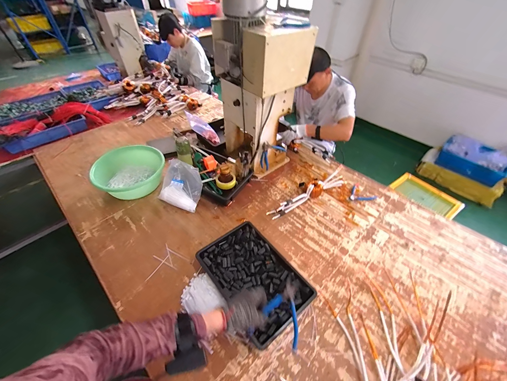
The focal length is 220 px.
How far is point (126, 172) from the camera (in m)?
0.98
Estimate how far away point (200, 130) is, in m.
1.27
